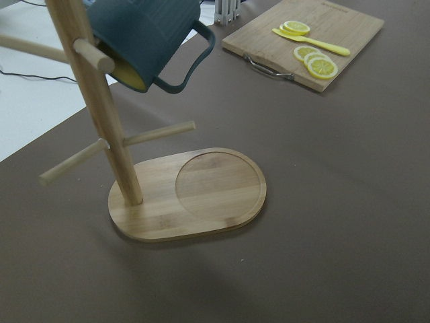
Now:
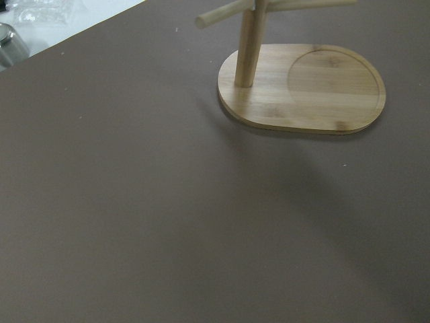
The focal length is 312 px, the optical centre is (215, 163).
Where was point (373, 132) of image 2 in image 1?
[262, 220]
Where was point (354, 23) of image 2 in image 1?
[229, 124]
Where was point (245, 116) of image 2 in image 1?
[138, 234]
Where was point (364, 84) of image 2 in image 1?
[245, 177]
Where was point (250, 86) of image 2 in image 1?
[140, 203]
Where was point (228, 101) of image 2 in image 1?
[120, 222]
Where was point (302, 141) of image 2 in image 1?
[198, 246]
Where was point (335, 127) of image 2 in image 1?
[226, 224]
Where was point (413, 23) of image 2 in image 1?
[279, 113]
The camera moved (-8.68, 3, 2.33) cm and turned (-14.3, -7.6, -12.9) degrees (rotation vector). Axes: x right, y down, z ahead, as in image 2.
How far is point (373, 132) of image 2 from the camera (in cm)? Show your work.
In image 1: (262, 220)
Lens distortion: small
Without the rotation = (262, 220) rotated by (14.3, 7.6, 12.9) degrees = (299, 156)
Parallax in x = 299 - 373 = -74 px
Pixels from centre = 299 - 215 = 84 px
Depth = (focal length * move right - pixels from centre * move ahead) / parallax = (312 * (-8.68) - 84 * 2.33) / (-74) = (-2708.16 - 195.72) / (-74) = -2903.88 / (-74) = 39.2 cm
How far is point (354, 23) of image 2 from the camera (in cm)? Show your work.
In image 1: (229, 124)
Lens distortion: small
Without the rotation = (229, 124) rotated by (14.3, 7.6, 12.9) degrees = (291, 49)
Parallax in x = 291 - 354 = -63 px
Pixels from centre = 291 - 215 = 76 px
Depth = (focal length * move right - pixels from centre * move ahead) / parallax = (312 * (-8.68) - 76 * 2.33) / (-63) = (-2708.16 - 177.08) / (-63) = -2885.24 / (-63) = 45.8 cm
